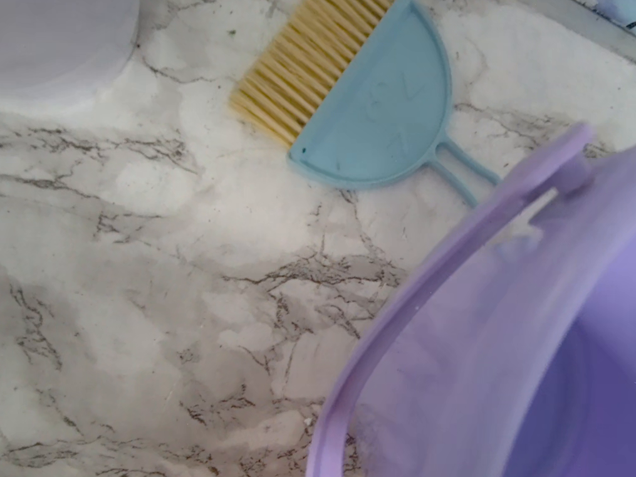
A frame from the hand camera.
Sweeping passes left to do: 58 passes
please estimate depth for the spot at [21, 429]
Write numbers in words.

twenty-three centimetres

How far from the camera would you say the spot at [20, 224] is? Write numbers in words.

twenty-four centimetres

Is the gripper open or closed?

Can't tell, no gripper is visible

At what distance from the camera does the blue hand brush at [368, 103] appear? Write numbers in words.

twenty-five centimetres

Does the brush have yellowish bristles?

Yes

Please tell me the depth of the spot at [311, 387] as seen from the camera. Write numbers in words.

twenty-four centimetres

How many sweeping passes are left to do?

58 passes

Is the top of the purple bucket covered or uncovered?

The purple bucket's top is uncovered.

